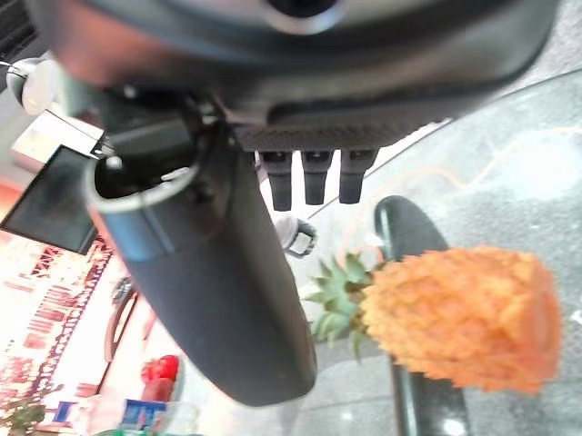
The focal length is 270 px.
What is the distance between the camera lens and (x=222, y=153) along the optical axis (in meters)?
0.053

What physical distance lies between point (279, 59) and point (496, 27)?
3.3 centimetres

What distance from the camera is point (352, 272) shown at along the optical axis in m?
0.241

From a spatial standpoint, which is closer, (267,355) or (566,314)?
(267,355)

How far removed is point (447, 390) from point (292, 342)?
20.3cm

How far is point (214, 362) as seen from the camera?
65 mm

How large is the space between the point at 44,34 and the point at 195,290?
0.156ft

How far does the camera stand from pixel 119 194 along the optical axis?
0.055 metres

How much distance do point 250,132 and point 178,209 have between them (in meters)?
0.033

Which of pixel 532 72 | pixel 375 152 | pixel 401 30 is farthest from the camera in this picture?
pixel 532 72

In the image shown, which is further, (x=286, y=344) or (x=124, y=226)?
(x=286, y=344)

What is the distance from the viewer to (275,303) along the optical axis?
64mm

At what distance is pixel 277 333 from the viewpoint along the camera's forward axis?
2.60 inches

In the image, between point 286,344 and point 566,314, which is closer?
point 286,344

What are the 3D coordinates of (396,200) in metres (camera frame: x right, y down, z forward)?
(0.126, -0.031, 0.322)

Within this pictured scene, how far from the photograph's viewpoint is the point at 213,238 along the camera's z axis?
50 mm

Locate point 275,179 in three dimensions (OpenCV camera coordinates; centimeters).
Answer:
(-0.8, -2.4, 13.9)

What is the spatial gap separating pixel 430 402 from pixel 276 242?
219 millimetres

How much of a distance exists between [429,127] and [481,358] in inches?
10.61

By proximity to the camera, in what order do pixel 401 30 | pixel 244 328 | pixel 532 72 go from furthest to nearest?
pixel 532 72 → pixel 244 328 → pixel 401 30

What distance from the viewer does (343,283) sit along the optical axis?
0.789 ft

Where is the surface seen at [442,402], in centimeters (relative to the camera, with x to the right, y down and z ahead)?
(11.4, 13.2, 20.4)

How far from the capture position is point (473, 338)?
0.468 ft
